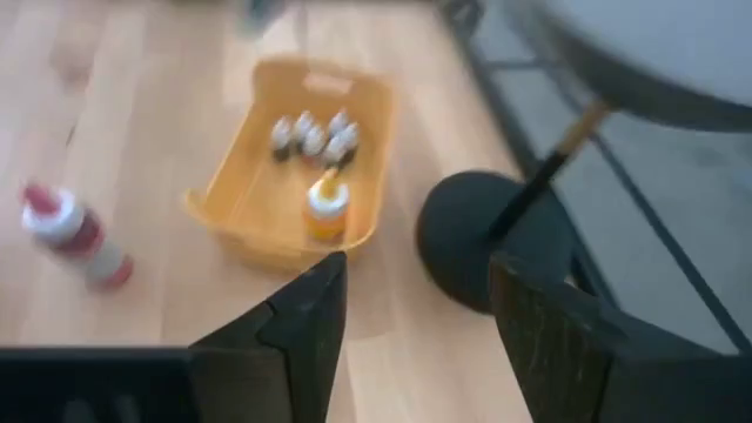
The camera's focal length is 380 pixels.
[request] how far forward along the gripper's pointing direction is the tray at [253, 188] relative to the finger tips
Answer in millimetres. A rough figure will do.
[reply] 266 millimetres.
[request] How big is the sideways gap from the hand to the tray at [253, 188], and which way (millimetres)? A rough figure will do.
[reply] Left by 132 millimetres.
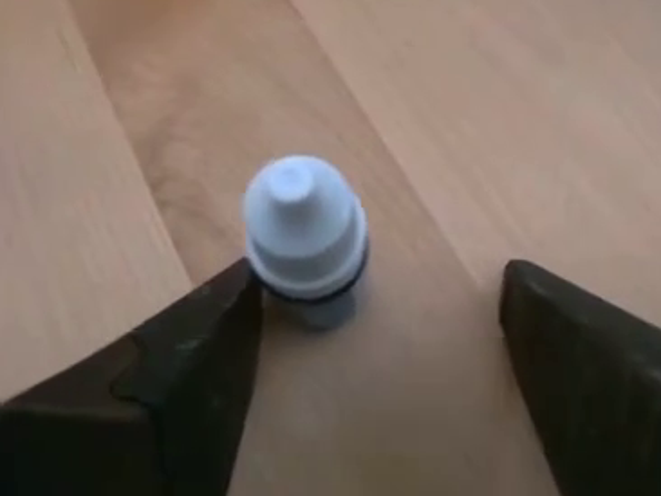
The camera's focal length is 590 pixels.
[request] How big is the sideways gap from the hand to the white-capped food coloring bottle, and which way (millimetres)? A rough figure will do.
[reply] Left by 14 millimetres.
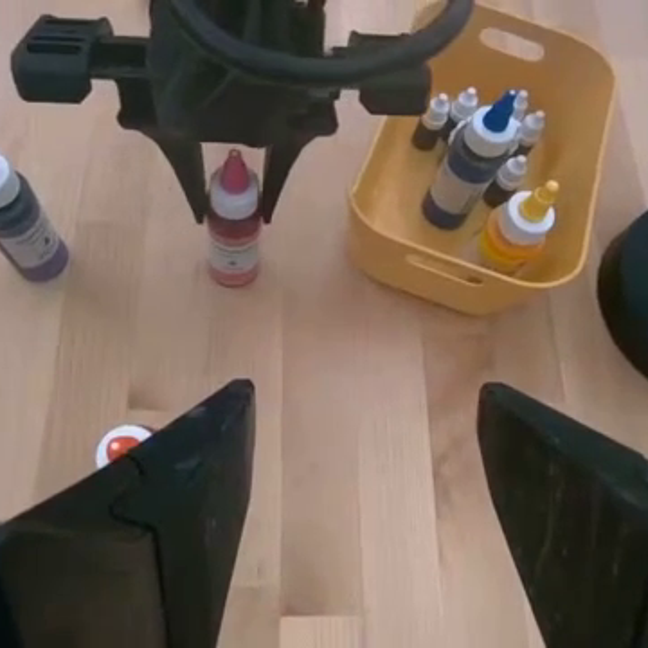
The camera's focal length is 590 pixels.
[request] How big is the sideways gap from the hand to the yellow tray at [409, 254], and which way (millimetres)? A rough figure will do.
[reply] Right by 45 millimetres.
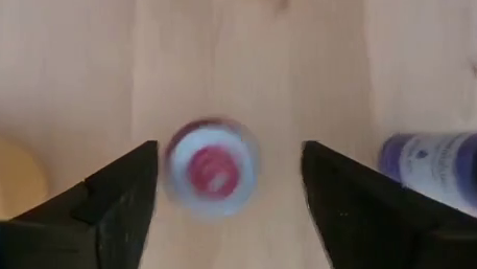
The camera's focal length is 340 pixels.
[request] How big is the sideways gap from the hand to the red food coloring bottle at [212, 167], and which way (millimetres)? A rough figure will do.
[reply] Left by 5 millimetres.
